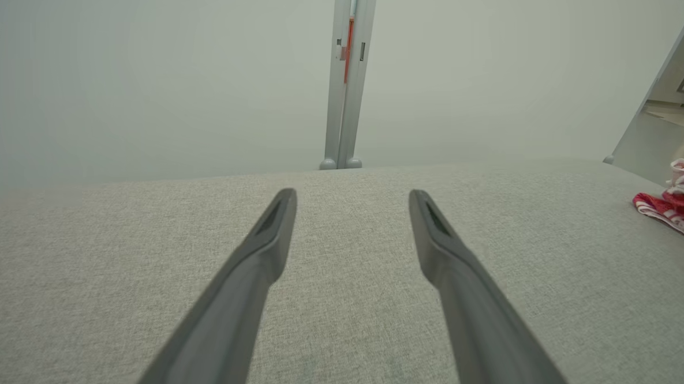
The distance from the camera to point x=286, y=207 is 9.2 cm.
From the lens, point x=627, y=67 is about 76.3 cm away.
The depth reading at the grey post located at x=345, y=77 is 58.4 cm.
